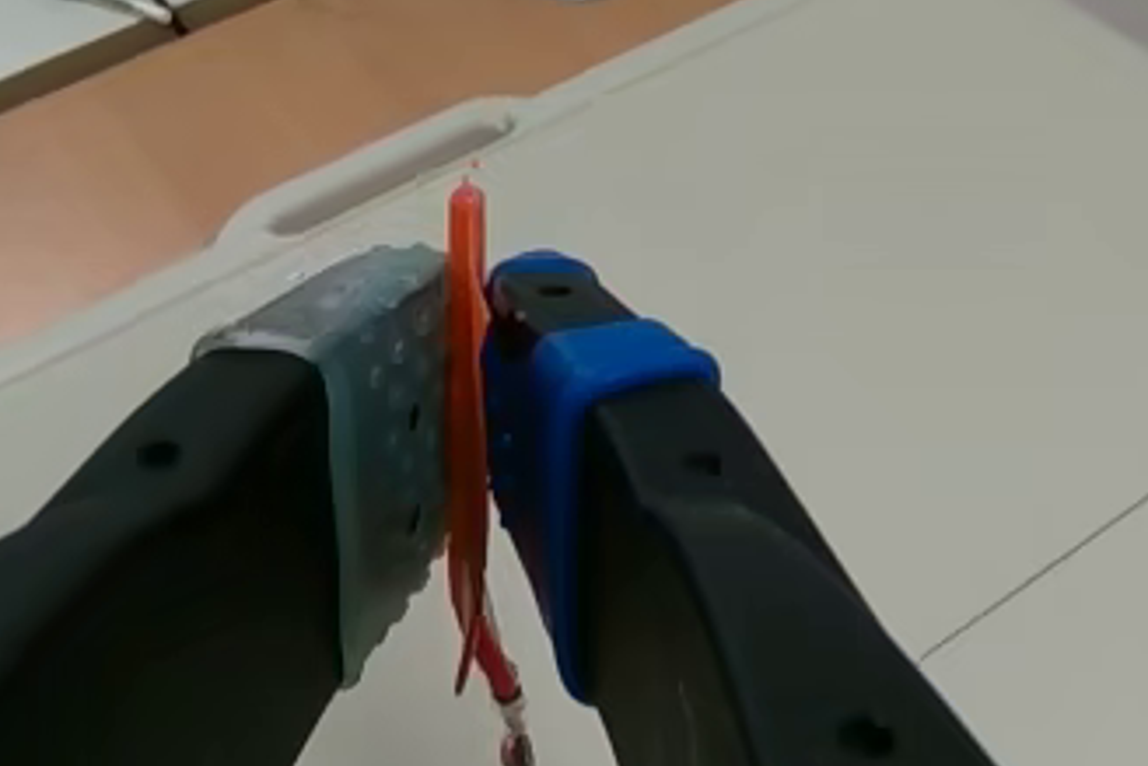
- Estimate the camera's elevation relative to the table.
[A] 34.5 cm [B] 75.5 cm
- A
